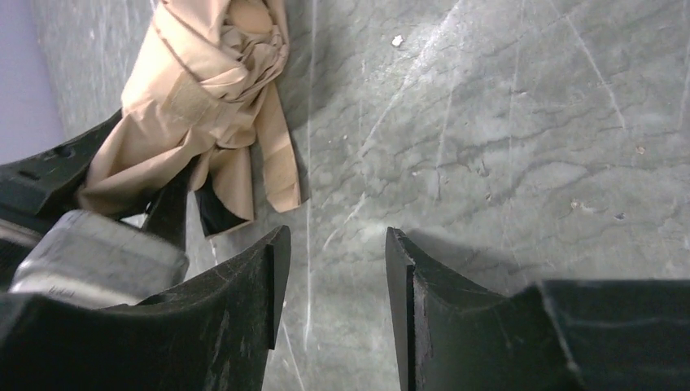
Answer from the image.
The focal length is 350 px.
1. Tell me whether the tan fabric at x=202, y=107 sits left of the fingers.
Yes
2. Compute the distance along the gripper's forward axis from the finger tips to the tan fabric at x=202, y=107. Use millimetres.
The tan fabric at x=202, y=107 is 55 mm ahead.
